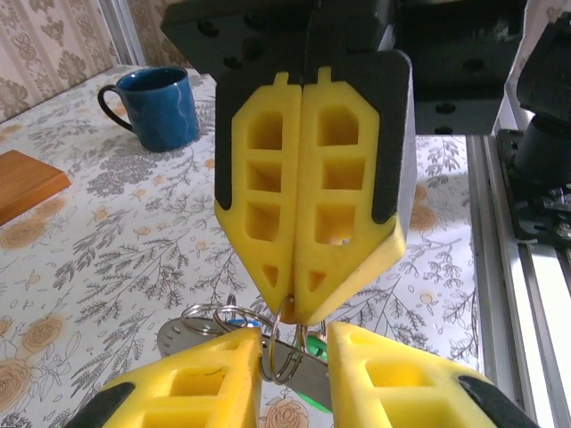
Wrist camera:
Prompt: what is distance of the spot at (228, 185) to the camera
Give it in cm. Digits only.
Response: 9.8

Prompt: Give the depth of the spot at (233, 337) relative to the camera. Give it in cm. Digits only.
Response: 8.3

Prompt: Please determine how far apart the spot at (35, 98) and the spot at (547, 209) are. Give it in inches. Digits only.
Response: 31.2

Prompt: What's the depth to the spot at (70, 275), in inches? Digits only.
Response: 12.2

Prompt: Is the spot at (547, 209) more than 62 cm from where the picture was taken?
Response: no

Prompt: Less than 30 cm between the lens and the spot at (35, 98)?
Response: no

